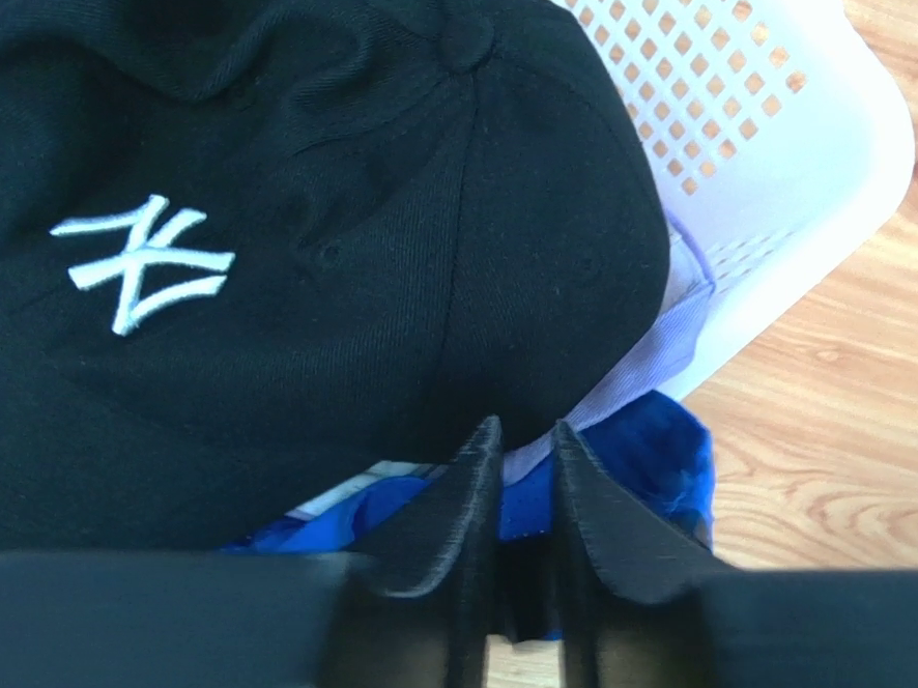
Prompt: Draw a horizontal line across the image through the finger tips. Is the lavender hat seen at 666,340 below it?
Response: No.

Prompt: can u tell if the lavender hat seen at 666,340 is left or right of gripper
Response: The side of the gripper that the lavender hat seen at 666,340 is on is the right.

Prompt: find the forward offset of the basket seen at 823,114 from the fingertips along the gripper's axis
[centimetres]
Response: Looking down the gripper's axis, the fingertips are behind the basket seen at 823,114 by 12.8 cm.

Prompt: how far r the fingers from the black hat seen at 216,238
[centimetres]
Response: The gap between the jaw tips and the black hat seen at 216,238 is about 9.1 cm.

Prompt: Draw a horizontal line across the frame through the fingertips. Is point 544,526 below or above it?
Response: Point 544,526 appears below the fingertips in the frame.

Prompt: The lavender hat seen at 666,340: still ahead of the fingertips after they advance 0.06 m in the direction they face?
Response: No

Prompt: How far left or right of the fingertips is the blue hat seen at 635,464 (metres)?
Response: The left/right displacement of the blue hat seen at 635,464 relative to the tool tip is 0.025 m to the right.

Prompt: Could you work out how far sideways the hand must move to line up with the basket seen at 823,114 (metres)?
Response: The sideways correction needed to align the end effector with the basket seen at 823,114 is 0.099 m to the right.

